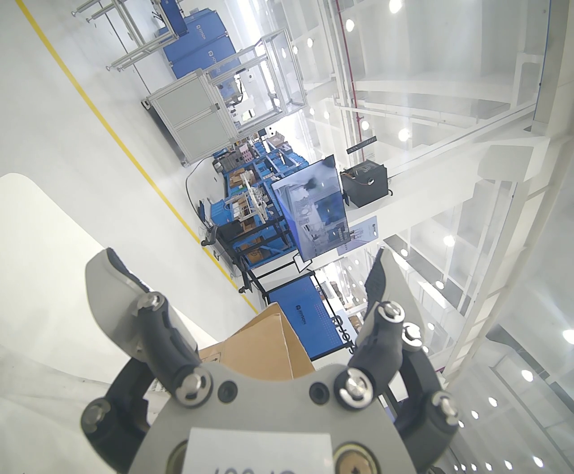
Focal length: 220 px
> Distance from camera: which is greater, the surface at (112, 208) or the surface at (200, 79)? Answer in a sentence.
Between the surface at (112, 208) and the surface at (200, 79), the object deeper in the scene is the surface at (200, 79).
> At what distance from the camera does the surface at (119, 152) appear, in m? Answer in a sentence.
The distance between the camera and the surface at (119, 152) comes out to 1.68 metres.
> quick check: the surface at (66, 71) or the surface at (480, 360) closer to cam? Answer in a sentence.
Between the surface at (66, 71) and the surface at (480, 360), the lens is nearest to the surface at (66, 71).
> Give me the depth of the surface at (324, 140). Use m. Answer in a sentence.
Measured from the camera, the surface at (324, 140) is 6.73 metres away.
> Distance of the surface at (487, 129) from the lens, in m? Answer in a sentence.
The camera is separated from the surface at (487, 129) by 2.72 metres.
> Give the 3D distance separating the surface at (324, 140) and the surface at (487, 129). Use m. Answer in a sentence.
The distance separating the surface at (324, 140) and the surface at (487, 129) is roughly 4.54 metres.
